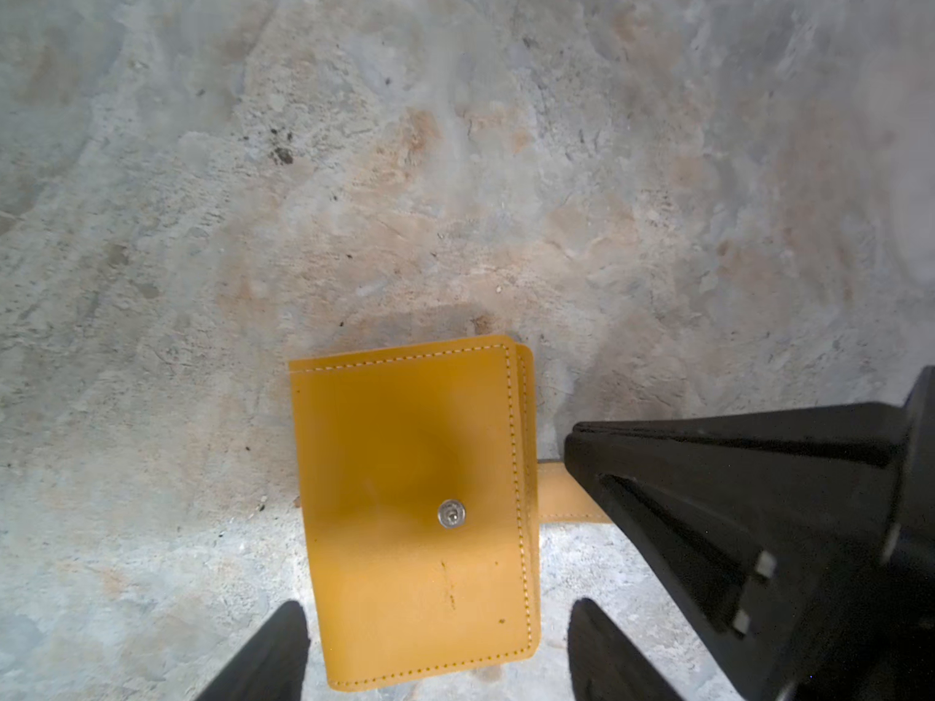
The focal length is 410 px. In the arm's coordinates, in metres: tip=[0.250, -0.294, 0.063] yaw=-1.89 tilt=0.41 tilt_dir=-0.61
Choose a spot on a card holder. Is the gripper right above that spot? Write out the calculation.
Card holder: at (415, 503)
Spot straight below the gripper: (427, 544)
Offset right in the image ≈ -0.003 m
Offset up in the image ≈ 0.013 m
Image right, in the arm's axes = (cos(yaw), sin(yaw)) = (cos(-1.89), sin(-1.89)) = (-0.314, -0.949)
Image up, in the arm's axes = (-sin(yaw), cos(yaw)) = (0.949, -0.314)
Move = offset right × image right + offset up × image up = -0.003 × (-0.314, -0.949) + 0.013 × (0.949, -0.314) = (0.013, -0.001) m
Target = tip + move = (0.250, -0.294) + (0.013, -0.001) = (0.263, -0.295) m
Length of the move = √(0.013² + (-0.001)²) = 0.013 m
Lined up (within 0.02 m)? 0.013 < 0.02, so yes
